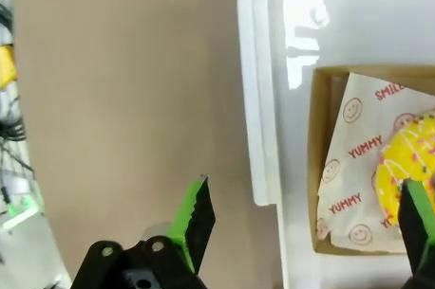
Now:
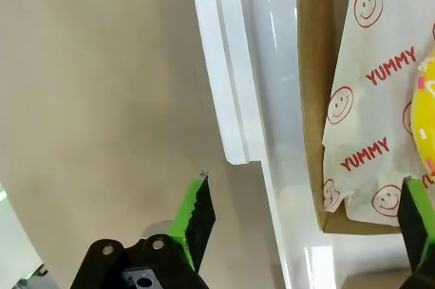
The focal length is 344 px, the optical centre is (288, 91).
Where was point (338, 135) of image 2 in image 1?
[328, 189]
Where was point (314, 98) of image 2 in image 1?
[315, 166]
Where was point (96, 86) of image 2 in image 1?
[155, 142]
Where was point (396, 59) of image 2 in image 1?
[369, 142]
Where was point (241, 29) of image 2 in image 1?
[272, 121]
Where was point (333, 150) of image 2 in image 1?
[324, 199]
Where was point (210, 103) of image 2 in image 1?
[242, 163]
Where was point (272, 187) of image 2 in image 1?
[282, 221]
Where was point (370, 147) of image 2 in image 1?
[349, 198]
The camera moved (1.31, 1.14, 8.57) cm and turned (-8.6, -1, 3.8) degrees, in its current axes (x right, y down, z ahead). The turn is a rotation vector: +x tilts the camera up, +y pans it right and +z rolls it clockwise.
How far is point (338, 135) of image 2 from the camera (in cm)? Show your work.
Match in image 1: (328, 189)
Lens distortion: small
Without the rotation = (328, 189) rotated by (8.6, 1, -3.8) degrees = (337, 132)
Parallax in y = 132 - 135 = -3 px, too small to triangulate
Estimated depth ≈ 16.0 cm
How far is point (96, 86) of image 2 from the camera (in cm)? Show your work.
Match in image 1: (155, 142)
Lens distortion: too large to triangulate
Estimated depth ≈ 18.3 cm
